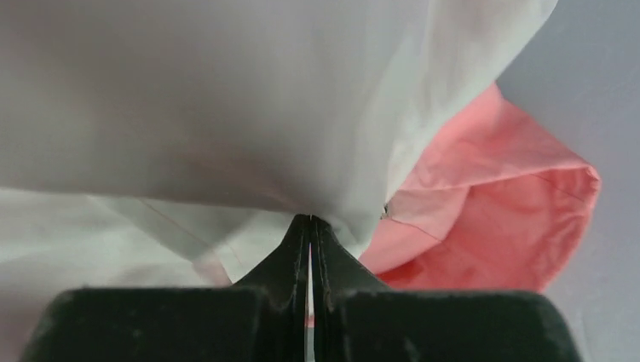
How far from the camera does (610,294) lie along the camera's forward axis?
29.0 centimetres

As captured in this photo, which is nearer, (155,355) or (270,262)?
(155,355)

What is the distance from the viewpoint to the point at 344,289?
0.250ft

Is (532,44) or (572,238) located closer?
(572,238)

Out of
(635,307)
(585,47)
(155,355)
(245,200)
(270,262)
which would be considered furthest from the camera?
(585,47)

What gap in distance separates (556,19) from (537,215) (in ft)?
0.583

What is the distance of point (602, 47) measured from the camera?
31.0cm

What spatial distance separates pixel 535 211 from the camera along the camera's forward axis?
314mm

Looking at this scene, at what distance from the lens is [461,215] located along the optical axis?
0.346m

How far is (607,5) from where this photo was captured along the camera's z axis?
312 millimetres

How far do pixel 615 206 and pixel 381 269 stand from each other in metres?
0.192

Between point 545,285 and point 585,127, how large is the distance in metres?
0.137

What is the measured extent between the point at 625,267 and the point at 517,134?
0.131 meters

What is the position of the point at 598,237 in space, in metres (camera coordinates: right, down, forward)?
(0.225, 0.045, 0.298)

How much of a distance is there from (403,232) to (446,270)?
0.289 ft

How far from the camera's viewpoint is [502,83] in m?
0.345

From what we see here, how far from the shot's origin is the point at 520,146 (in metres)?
0.285

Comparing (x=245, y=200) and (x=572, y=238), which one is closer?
(x=245, y=200)

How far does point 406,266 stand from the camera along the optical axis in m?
0.328

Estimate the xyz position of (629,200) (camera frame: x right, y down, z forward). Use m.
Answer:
(0.242, 0.015, 0.289)

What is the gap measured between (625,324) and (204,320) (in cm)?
36.3

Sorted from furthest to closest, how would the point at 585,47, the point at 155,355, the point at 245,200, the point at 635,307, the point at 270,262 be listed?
the point at 585,47 → the point at 635,307 → the point at 245,200 → the point at 270,262 → the point at 155,355

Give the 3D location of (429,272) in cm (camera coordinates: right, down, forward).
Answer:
(9.9, 8.3, 33.4)
